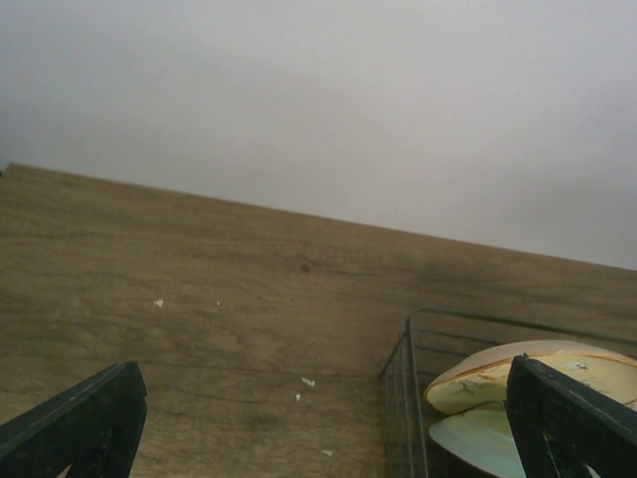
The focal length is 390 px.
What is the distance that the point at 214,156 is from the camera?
1.559ft

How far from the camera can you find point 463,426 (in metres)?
0.35

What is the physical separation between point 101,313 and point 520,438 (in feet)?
1.37

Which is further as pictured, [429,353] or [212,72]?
[429,353]

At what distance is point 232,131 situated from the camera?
0.45 meters

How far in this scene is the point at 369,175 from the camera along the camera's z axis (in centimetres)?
50.3

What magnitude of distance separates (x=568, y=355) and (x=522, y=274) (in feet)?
1.05

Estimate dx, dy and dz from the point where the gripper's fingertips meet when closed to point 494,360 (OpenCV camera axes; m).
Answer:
(0.143, 0.064, 0.229)

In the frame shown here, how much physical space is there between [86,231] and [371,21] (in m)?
0.38

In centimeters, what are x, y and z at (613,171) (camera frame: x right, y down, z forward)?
(37.8, -9.2, 50.0)

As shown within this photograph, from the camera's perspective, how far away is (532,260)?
636mm

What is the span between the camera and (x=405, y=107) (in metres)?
0.42

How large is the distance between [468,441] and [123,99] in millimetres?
468

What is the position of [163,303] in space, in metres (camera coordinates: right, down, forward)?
(-0.174, 0.067, 0.426)

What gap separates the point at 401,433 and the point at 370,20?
406mm

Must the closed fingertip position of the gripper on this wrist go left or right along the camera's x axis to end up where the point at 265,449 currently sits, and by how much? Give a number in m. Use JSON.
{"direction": "left", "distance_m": 0.055}

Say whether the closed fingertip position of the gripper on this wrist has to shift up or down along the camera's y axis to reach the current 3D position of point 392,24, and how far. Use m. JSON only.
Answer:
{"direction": "up", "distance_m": 0.233}

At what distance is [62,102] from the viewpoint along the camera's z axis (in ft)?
1.35

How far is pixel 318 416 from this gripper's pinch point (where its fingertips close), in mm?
339

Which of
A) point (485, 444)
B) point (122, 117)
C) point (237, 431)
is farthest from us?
point (122, 117)

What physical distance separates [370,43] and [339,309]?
11.63 inches

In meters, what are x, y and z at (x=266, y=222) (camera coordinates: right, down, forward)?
(-0.076, -0.027, 0.529)

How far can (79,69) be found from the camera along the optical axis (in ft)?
1.26

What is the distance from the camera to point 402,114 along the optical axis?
0.43m

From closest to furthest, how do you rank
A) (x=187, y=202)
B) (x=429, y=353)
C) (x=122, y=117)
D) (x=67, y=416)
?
(x=67, y=416)
(x=122, y=117)
(x=429, y=353)
(x=187, y=202)

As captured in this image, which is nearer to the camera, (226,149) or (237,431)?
(237,431)

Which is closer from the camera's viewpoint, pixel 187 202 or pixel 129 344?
pixel 129 344
